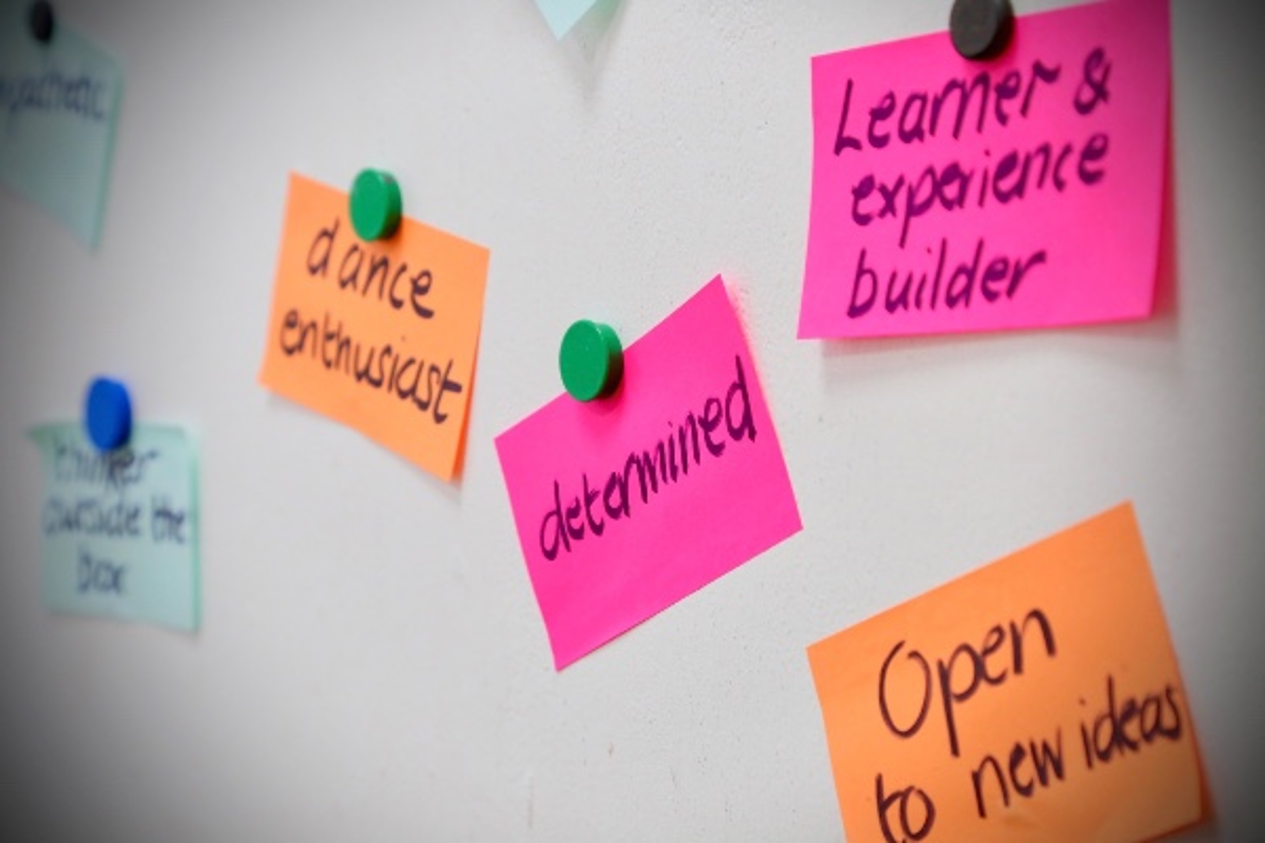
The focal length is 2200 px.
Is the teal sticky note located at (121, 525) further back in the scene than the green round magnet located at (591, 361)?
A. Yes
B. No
A
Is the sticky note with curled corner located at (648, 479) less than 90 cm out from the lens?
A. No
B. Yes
B
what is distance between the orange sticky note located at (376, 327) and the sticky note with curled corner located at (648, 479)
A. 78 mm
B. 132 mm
B
